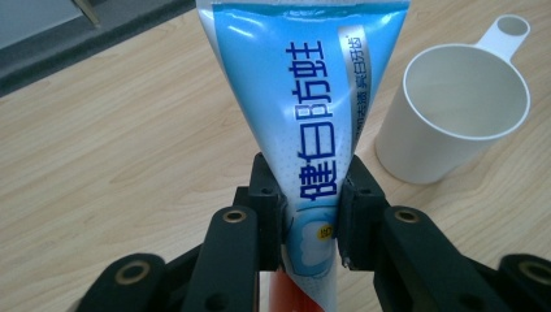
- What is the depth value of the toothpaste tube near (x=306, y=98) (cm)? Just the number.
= 8.0
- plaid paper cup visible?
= No.
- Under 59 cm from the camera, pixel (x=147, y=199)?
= Yes.
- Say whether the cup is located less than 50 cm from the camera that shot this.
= Yes.
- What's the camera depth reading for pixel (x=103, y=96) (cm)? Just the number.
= 32.8
